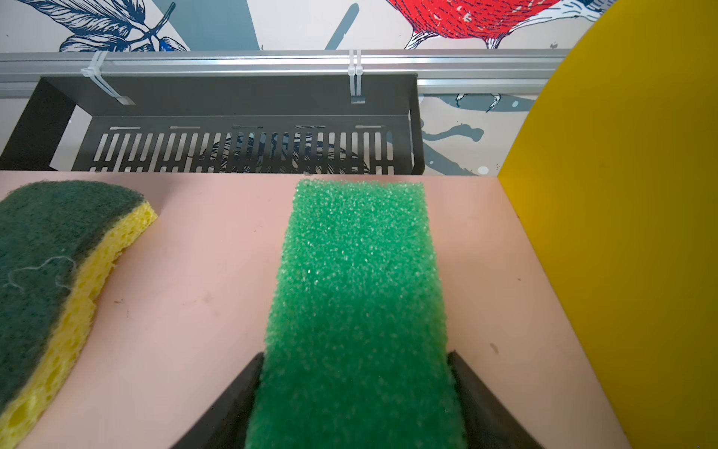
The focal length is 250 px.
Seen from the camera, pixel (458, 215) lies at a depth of 151 millimeters.
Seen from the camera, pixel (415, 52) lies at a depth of 271 millimeters.
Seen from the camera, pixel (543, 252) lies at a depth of 129 millimeters.
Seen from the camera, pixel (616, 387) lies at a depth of 91 millimeters.
